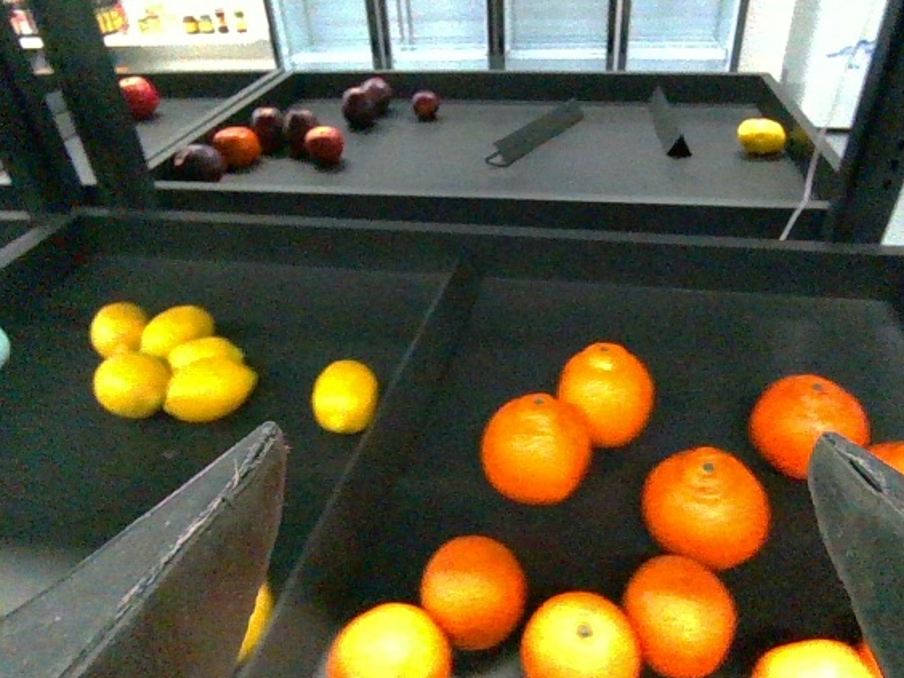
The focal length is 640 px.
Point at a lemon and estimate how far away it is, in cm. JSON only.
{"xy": [345, 395], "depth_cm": 63.4}
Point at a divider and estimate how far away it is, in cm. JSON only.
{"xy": [401, 395], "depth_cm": 63.9}
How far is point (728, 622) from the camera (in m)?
0.420
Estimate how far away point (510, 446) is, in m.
0.540
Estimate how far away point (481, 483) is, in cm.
60.3
